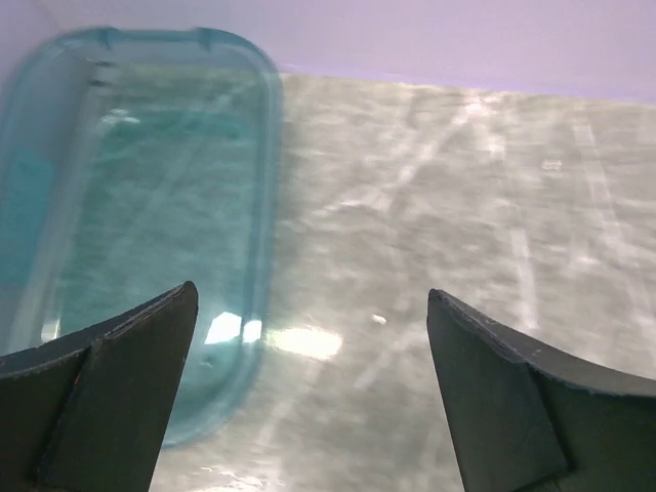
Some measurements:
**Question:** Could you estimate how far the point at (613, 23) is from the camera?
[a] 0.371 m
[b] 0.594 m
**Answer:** [a]

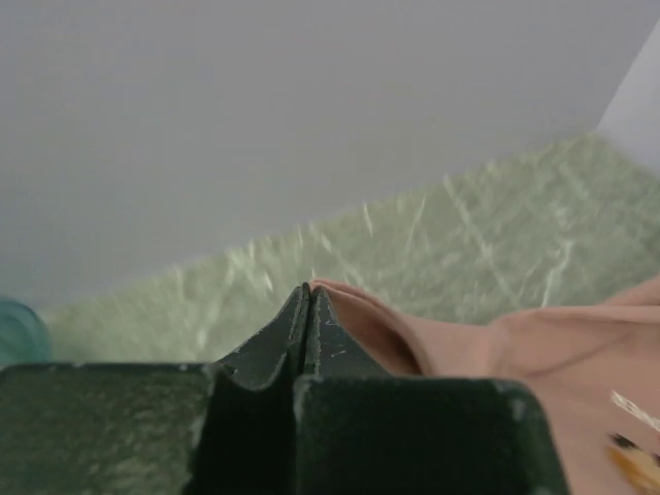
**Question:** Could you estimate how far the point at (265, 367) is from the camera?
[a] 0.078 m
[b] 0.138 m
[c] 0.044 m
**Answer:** [a]

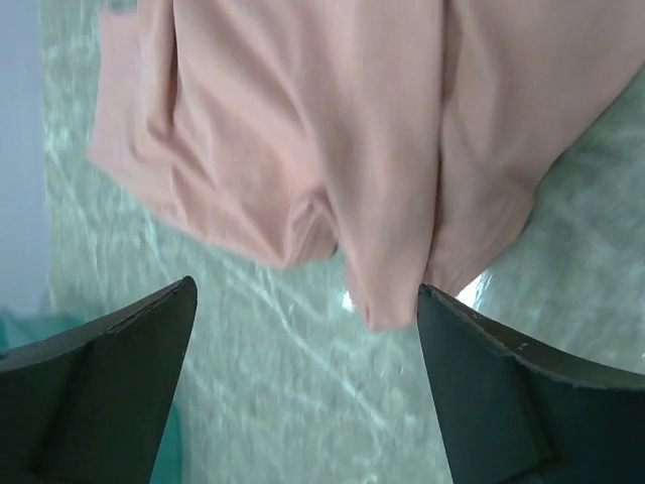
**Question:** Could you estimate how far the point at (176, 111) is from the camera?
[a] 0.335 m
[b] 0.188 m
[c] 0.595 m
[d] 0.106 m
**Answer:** [a]

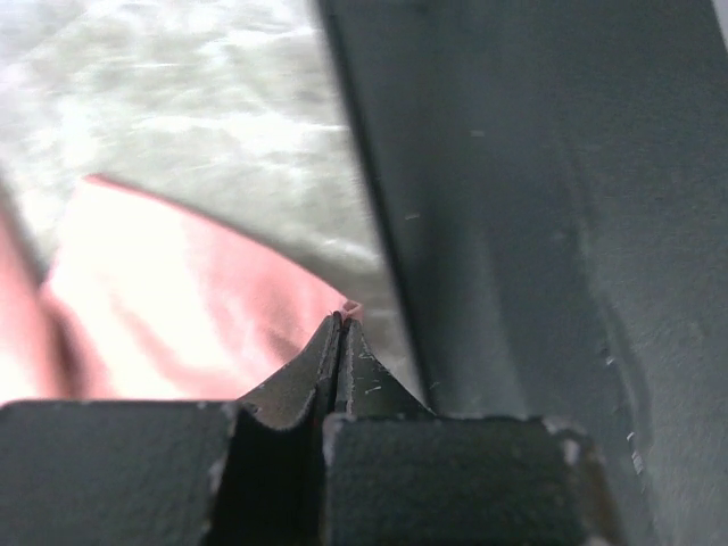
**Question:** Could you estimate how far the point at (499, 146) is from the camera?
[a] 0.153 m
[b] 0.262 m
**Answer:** [a]

